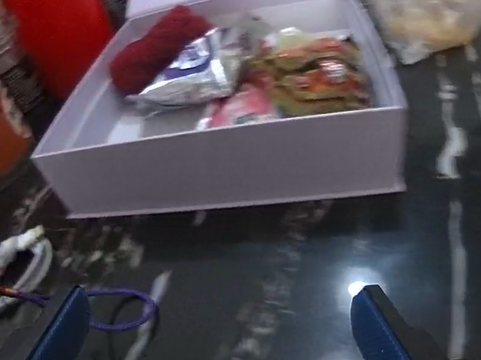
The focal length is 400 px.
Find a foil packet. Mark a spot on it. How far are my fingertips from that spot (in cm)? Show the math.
Where the fingertips would meet: at (223, 288), depth ≈ 12.9 cm
Foil packet: at (205, 72), depth ≈ 29.0 cm
Ahead = object depth - fingertip depth = 29.0 - 12.9 = 16.1 cm
Right of the fingertips ≈ -1.2 cm
Down from the fingertips ≈ -11.7 cm
Distance = sqrt(ahead^2 + right^2 + down^2) = sqrt(16.1^2 + (-1.2)^2 + (-11.7)^2) = 19.9 cm
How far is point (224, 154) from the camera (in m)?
0.21
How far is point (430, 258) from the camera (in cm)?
18.0
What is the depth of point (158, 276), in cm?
21.8
